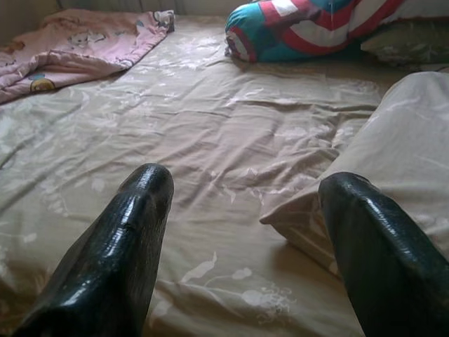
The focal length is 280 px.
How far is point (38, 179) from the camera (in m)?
0.586
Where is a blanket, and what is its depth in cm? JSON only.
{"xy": [78, 45], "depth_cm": 111.0}
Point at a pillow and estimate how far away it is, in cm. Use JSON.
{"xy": [417, 42], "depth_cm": 82.0}
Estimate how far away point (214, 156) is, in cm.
63.0
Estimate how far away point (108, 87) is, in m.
0.898
